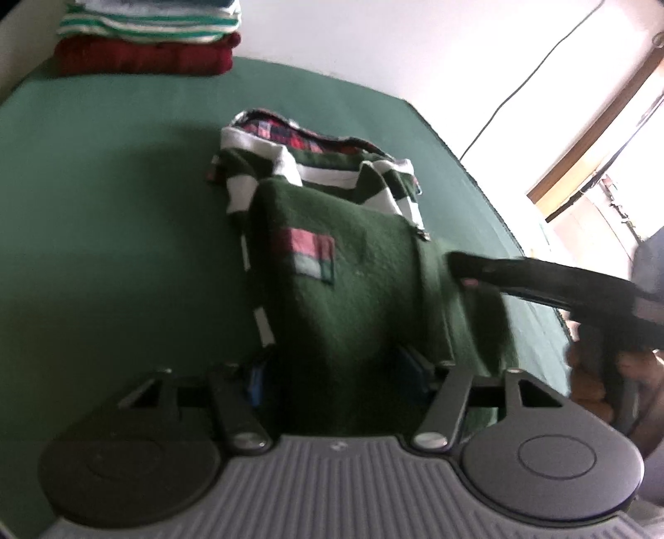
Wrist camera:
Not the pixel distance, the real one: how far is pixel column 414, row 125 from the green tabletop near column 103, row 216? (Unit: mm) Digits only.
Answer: 567
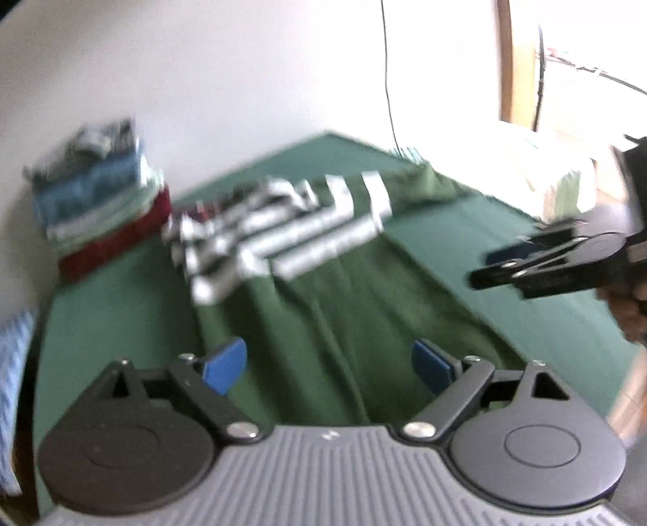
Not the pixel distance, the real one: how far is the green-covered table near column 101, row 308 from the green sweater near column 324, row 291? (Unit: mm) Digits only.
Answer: 357
